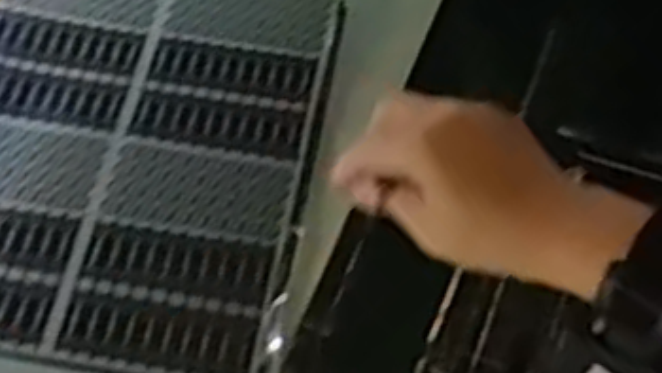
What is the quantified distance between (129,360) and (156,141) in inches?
6.66

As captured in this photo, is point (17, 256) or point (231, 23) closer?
point (17, 256)

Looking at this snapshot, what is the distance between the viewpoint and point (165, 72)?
34.10 inches

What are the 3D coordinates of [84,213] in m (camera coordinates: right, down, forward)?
(-0.167, 0.018, 0.791)

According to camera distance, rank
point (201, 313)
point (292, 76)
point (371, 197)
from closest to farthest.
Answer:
point (371, 197)
point (201, 313)
point (292, 76)

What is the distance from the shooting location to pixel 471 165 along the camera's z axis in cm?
56.5

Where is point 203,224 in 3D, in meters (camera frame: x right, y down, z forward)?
(-0.086, 0.025, 0.789)

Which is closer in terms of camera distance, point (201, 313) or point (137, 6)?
point (201, 313)

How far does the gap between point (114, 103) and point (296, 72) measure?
0.449 ft

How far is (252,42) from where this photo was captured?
88.2 centimetres

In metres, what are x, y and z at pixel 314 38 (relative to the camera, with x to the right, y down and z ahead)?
(-0.013, -0.114, 0.892)

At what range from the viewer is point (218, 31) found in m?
0.888

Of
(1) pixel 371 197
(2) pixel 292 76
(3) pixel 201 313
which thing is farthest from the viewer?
(2) pixel 292 76

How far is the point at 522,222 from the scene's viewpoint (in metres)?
0.553

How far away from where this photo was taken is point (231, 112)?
2.786 ft

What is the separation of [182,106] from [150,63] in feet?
0.159

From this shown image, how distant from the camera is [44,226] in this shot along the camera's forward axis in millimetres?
787

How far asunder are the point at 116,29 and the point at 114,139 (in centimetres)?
10.3

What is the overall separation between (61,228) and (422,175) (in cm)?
31.4

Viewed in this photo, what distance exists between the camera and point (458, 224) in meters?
0.569

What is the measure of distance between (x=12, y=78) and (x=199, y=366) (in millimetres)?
269

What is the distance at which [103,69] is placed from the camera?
86.4 centimetres

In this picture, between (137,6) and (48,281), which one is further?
(137,6)
